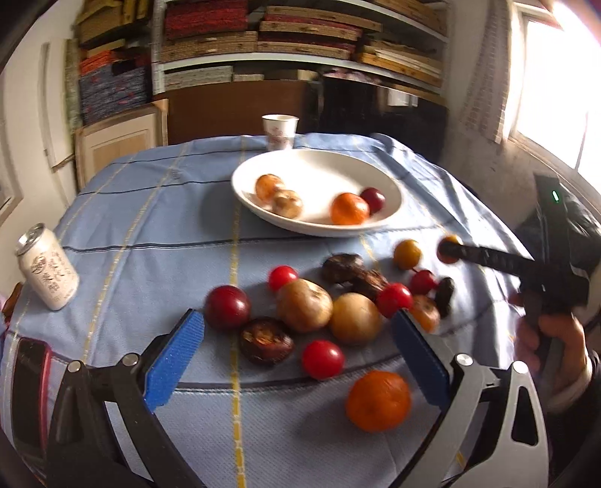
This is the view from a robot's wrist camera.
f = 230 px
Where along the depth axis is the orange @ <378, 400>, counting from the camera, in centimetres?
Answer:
The camera is 11.3 centimetres from the orange @ <378, 400>.
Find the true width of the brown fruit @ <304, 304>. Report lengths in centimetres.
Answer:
Just about 4.7 centimetres.
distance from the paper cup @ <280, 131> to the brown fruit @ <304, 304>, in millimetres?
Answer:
I'd say 415 millimetres.
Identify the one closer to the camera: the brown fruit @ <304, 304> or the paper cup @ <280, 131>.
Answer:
It looks like the brown fruit is nearer.
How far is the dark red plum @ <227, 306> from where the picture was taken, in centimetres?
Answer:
Its depth is about 16.6 centimetres.
